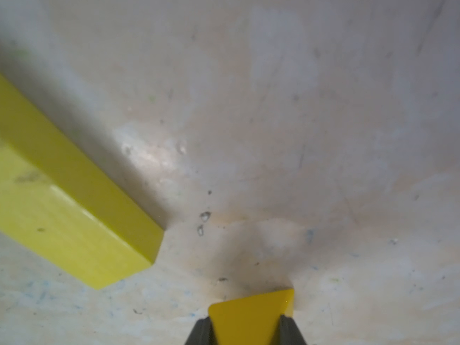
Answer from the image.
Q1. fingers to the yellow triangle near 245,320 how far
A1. 0.9 centimetres.

